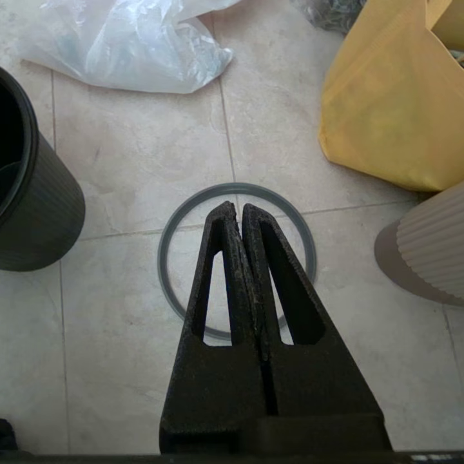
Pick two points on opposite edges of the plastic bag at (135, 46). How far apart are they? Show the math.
True size ≈ 34.4 cm
Opposite edges: (20, 46), (220, 46)
Apparent size = 220 − 20 = 200 px
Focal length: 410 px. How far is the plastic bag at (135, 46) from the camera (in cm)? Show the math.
Depth = focal length × true size ÷ apparent size = 410 × 34.4 ÷ 200 = 70.5 cm
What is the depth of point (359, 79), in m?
0.585
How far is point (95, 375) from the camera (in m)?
0.642
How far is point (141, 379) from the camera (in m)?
0.640
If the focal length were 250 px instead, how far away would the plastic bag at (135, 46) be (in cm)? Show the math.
Depth = focal length × true size ÷ apparent size = 250 × 34.4 ÷ 200 = 43.0 cm
